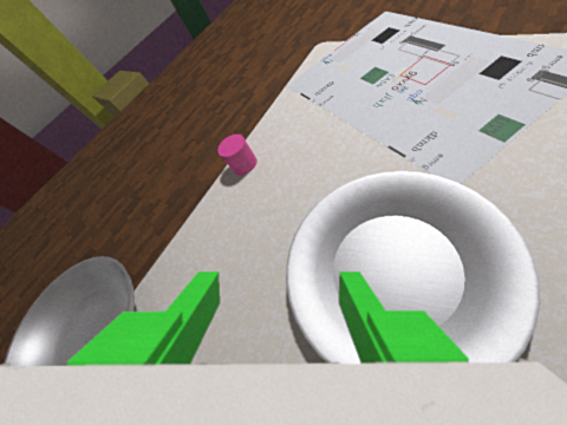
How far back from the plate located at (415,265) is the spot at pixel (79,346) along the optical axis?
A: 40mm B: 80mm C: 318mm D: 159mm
B
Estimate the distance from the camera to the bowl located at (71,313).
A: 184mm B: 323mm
B
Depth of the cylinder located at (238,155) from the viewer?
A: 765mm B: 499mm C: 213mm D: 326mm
D
